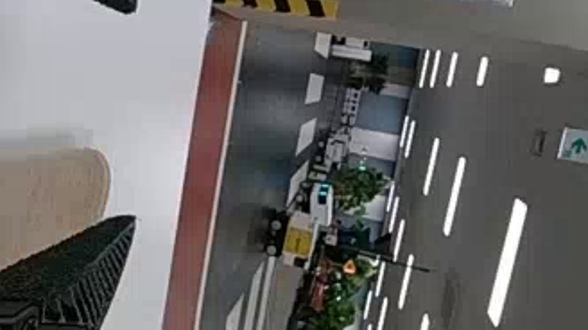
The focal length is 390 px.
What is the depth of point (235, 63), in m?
3.110
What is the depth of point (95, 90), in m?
0.362
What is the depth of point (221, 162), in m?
3.262
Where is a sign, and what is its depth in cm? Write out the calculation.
Position in the image: (578, 147)
Opposite edges: (576, 162), (582, 129)
Size in pixels = √((582 - 576)² + (162 - 129)²) = 34 px
Actual size ≈ 23.5 cm
Depth = focal length × actual size / size in pixels = 390 × 23.5 / 34 = 269.6 cm
